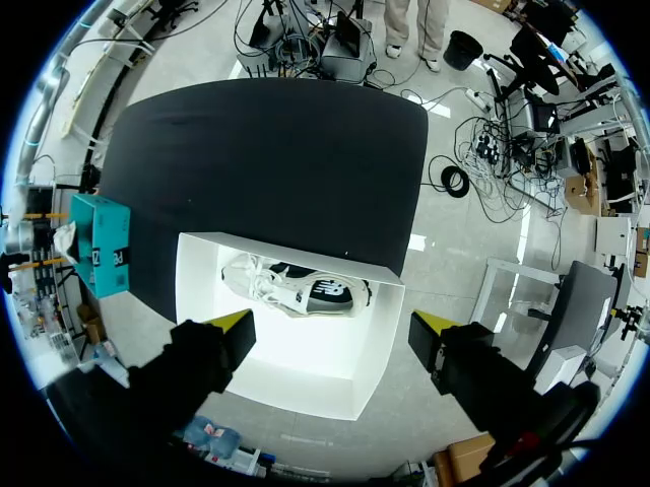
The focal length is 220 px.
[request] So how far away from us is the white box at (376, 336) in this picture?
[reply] The white box at (376, 336) appears at a camera distance of 37.1 centimetres.
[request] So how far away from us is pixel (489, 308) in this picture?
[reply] Pixel (489, 308) appears at a camera distance of 111.5 centimetres.
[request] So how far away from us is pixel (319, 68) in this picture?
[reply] Pixel (319, 68) appears at a camera distance of 96.4 centimetres.
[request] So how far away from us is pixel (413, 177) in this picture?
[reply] Pixel (413, 177) appears at a camera distance of 40.9 centimetres.
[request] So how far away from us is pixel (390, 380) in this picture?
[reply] Pixel (390, 380) appears at a camera distance of 123.6 centimetres.
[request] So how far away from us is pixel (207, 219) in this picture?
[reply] Pixel (207, 219) appears at a camera distance of 44.4 centimetres.
